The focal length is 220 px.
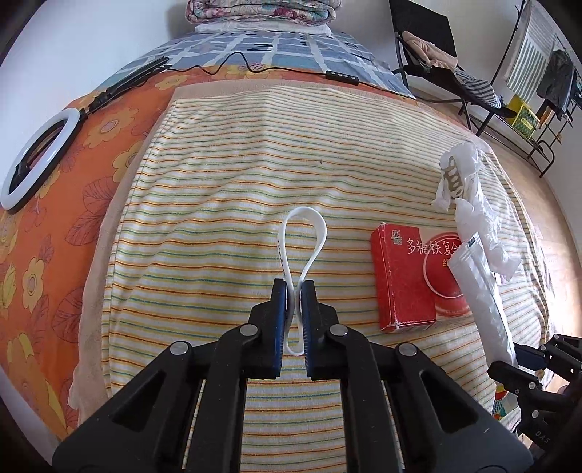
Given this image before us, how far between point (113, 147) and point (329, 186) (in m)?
0.285

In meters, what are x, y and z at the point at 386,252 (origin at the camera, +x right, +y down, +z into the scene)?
(0.066, 0.016, 0.146)

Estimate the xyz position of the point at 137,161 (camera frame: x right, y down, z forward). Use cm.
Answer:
(-16.7, -7.4, 19.3)

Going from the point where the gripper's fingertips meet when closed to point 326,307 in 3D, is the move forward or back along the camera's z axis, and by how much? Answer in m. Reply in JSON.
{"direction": "back", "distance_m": 0.035}

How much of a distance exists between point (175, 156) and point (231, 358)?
0.652ft

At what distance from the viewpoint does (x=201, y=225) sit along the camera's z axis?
0.158m

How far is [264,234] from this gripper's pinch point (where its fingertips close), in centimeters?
4.7

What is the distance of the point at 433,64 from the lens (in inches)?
26.72

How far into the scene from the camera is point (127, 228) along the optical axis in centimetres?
14.8

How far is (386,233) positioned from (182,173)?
0.180 metres

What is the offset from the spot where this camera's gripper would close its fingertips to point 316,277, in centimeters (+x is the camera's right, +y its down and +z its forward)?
(1.7, -0.2, 2.0)

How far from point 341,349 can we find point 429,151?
28.7cm

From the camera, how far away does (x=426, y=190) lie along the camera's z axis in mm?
210

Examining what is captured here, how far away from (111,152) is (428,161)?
0.415m

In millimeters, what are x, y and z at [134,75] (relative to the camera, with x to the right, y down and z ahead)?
(-335, -327, 299)

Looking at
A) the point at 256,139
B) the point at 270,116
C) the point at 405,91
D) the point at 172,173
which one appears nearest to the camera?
the point at 172,173

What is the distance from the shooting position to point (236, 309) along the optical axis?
132 millimetres

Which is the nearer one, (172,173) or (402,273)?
(402,273)

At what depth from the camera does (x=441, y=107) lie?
1.255 metres

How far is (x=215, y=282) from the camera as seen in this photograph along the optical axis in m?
0.138

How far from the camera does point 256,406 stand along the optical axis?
102mm

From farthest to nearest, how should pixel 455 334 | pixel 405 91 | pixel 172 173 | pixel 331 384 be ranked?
pixel 405 91, pixel 172 173, pixel 455 334, pixel 331 384

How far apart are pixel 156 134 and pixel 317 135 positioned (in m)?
0.183

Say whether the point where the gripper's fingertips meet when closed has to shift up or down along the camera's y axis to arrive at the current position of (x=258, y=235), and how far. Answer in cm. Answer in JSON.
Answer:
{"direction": "up", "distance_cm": 3.1}

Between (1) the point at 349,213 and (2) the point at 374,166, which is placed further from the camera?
(2) the point at 374,166

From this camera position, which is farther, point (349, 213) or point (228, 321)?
point (349, 213)

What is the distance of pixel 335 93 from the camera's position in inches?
10.92
